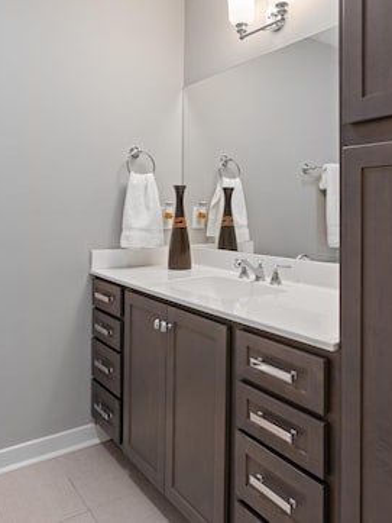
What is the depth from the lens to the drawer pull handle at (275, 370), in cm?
121.7
